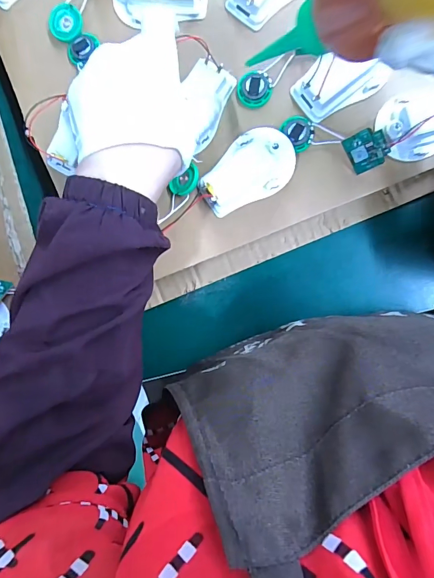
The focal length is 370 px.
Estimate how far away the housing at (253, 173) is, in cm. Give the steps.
Edge pixels: (201, 191), (291, 142)
Actual span ≈ 8.3 cm
Apparent span = sqrt((291 - 201)^2 + (191 - 142)^2) = 102 px
Distance from the camera = focal length * actual span / apparent span = 370 * 8.3 / 102 = 30.1 cm
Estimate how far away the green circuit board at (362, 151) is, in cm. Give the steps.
Edge pixels: (348, 158), (386, 140)
Actual span ≈ 3.3 cm
Apparent span = sqrt((386 - 348)^2 + (158 - 140)^2) = 42 px
Distance from the camera = focal length * actual span / apparent span = 370 * 3.3 / 42 = 29.1 cm
